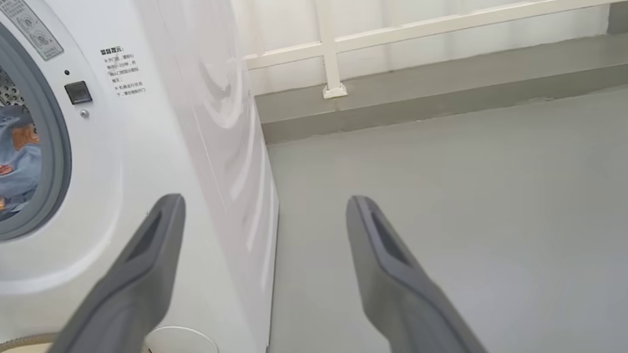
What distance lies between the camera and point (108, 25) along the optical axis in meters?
0.334

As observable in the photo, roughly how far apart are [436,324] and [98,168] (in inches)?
17.32

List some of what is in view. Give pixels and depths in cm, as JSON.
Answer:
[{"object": "white railing", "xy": [498, 14], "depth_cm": 126.1}, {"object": "clothes", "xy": [8, 174], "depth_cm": 46.4}]

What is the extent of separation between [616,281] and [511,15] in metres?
0.860

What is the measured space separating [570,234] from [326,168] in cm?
53.8

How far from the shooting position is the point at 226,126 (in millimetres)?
568

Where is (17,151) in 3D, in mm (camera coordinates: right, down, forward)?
(-382, -32, 476)

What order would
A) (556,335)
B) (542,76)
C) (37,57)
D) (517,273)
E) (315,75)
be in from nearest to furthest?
(37,57) < (556,335) < (517,273) < (542,76) < (315,75)

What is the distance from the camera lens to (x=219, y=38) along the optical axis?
604 mm

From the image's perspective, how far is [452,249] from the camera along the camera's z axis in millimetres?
785

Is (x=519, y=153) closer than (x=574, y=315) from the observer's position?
No

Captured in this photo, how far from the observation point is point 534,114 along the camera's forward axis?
3.868 ft

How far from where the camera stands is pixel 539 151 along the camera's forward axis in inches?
40.14

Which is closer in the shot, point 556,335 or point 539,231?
point 556,335

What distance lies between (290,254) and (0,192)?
52.1 cm

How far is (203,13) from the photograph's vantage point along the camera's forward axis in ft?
1.748

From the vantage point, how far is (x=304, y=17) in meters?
1.249

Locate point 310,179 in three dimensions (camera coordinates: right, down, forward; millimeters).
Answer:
(-15, 9, 1062)
